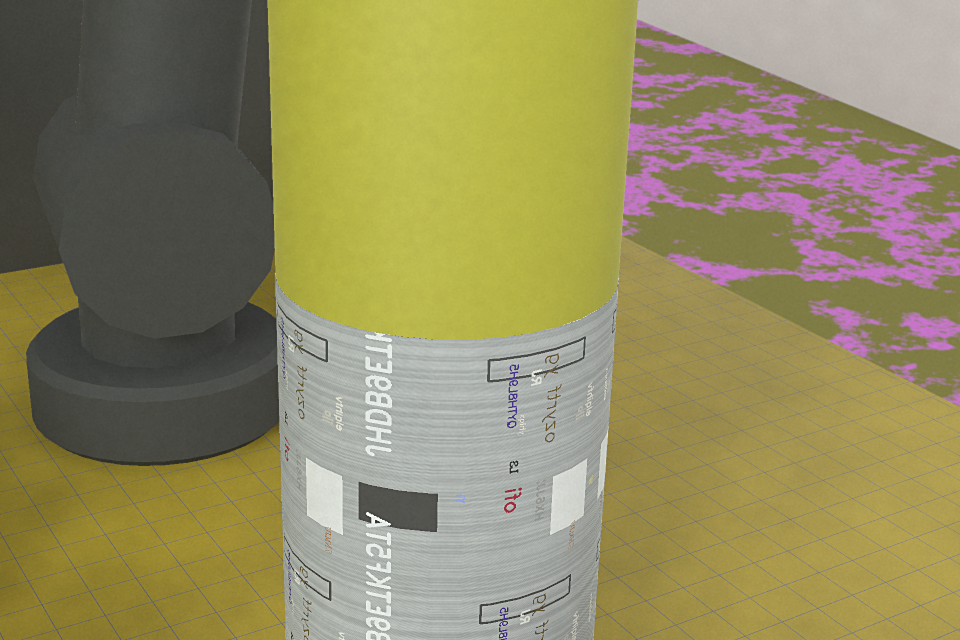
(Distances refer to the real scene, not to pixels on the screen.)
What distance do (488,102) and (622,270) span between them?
50.3 centimetres

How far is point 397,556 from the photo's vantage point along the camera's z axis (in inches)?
14.13

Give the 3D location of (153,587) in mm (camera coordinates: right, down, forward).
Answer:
(-115, 94, 512)

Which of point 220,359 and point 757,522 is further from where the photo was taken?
point 220,359

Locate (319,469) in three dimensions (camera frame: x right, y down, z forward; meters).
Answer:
(-0.040, 0.037, 0.362)

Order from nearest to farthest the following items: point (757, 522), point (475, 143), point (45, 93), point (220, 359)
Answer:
point (475, 143), point (757, 522), point (220, 359), point (45, 93)

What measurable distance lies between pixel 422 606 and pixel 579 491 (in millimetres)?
49

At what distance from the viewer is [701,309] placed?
76.1 centimetres

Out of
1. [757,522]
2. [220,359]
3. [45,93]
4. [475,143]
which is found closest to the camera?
[475,143]

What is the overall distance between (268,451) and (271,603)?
0.111 meters

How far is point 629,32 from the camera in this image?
33.5 cm

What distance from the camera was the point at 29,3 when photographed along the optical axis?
738 mm

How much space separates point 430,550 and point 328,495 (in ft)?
0.096

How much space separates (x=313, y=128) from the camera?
328 mm

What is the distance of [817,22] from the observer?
4133 mm

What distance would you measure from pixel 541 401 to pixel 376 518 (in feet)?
0.165

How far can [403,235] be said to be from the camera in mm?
326

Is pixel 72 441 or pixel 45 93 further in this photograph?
pixel 45 93

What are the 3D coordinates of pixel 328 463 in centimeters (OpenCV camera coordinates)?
(-3.7, 3.5, 35.9)

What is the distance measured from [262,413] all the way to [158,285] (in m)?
0.075

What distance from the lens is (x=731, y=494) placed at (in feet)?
1.914

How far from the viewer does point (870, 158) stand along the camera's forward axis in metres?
3.572

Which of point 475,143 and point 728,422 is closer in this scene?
point 475,143
